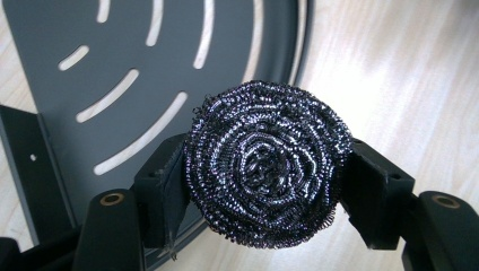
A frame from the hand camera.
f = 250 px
Laying a cloth over one half of the frame, left or right, which half leaves the part of the slotted tray near (x=55, y=25) covered? left
On a centred gripper, which side is a bumper pad against the slotted tray near (x=55, y=25) least needed, right or left? right
